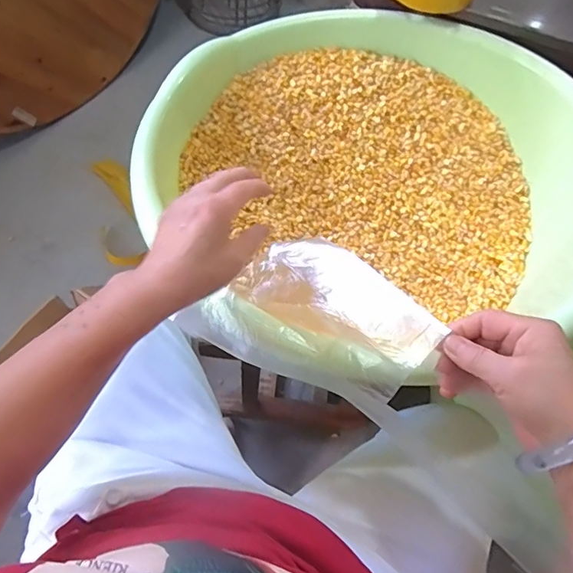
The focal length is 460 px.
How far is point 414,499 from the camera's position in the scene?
0.45 meters

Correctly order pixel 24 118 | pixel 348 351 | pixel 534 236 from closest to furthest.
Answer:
pixel 348 351, pixel 534 236, pixel 24 118

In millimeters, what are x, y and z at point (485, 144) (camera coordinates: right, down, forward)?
(286, -206, 705)

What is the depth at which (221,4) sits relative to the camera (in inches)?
66.67

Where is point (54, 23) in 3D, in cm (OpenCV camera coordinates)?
(-62.5, -70.6, 120.3)

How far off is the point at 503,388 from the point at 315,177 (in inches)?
17.91

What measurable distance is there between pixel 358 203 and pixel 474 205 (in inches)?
6.37

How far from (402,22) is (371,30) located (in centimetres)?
4.5

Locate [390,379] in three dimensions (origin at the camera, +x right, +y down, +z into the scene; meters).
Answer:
(0.087, 0.080, 0.398)

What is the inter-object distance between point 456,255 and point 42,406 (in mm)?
574

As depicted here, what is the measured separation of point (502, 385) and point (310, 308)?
160 mm

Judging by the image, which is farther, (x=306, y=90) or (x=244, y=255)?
(x=306, y=90)

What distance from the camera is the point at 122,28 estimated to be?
1.39 m

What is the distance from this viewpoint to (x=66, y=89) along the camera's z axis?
1.30m

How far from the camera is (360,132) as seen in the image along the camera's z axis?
0.70m

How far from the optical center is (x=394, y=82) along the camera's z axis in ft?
2.35

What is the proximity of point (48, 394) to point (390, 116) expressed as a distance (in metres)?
0.61

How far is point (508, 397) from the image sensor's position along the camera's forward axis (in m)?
0.30

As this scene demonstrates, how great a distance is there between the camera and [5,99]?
3.887 ft

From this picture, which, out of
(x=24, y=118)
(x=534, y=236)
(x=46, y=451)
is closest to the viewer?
(x=46, y=451)

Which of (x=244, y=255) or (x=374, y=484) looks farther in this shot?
(x=374, y=484)

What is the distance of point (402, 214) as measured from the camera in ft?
2.30

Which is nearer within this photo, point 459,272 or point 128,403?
point 128,403
